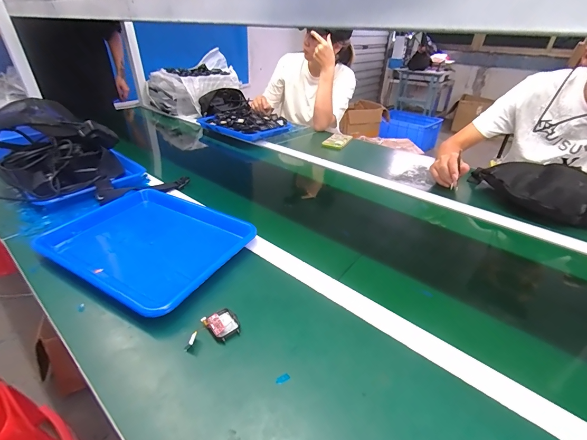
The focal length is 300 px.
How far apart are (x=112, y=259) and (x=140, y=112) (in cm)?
118.4

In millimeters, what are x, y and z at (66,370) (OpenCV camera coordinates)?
(-737, 490, 972)

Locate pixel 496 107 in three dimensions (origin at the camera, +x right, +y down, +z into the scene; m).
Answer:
(0.618, -0.342, 0.908)

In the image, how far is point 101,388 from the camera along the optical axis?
0.356 metres

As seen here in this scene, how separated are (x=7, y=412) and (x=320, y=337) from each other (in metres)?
0.706

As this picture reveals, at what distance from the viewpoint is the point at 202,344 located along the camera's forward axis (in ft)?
1.301

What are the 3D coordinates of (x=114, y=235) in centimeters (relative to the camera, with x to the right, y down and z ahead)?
(-36.0, 3.1, 60.2)

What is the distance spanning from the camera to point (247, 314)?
0.443m

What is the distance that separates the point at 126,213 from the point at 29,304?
3.540 ft

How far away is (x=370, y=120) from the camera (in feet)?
8.241

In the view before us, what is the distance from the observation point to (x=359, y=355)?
0.386m

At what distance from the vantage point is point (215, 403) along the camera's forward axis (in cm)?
33.6

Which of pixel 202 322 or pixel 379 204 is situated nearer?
pixel 202 322

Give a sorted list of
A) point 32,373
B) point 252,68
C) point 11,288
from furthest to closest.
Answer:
point 252,68, point 11,288, point 32,373

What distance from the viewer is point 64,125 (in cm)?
72.6

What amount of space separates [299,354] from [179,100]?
124.5cm

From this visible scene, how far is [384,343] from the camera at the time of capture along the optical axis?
1.317 feet

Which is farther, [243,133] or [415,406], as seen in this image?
[243,133]

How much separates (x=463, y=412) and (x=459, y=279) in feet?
3.081

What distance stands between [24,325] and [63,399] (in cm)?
41.4

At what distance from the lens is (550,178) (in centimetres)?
67.0

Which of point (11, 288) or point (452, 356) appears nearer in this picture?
point (452, 356)

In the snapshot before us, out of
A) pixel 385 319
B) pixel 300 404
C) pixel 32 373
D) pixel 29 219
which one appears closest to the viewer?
pixel 300 404
